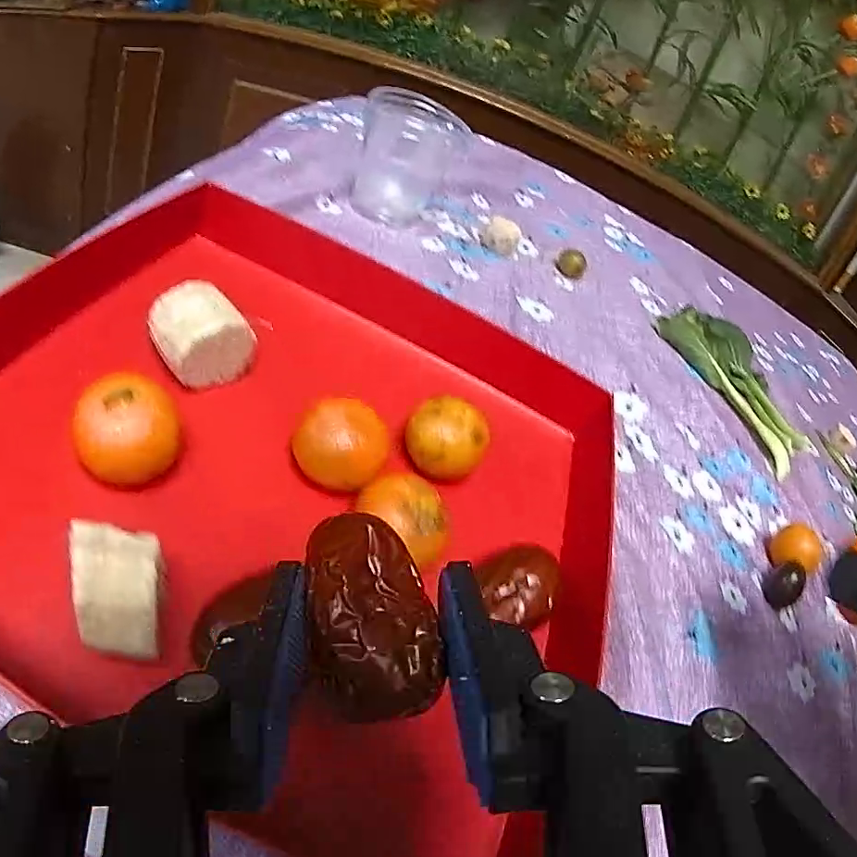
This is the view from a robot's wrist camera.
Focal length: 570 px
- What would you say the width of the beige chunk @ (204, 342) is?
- around 3.2 cm
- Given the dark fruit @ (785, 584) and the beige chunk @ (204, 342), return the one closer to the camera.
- the beige chunk
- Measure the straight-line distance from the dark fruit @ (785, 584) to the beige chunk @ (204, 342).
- around 30.3 cm
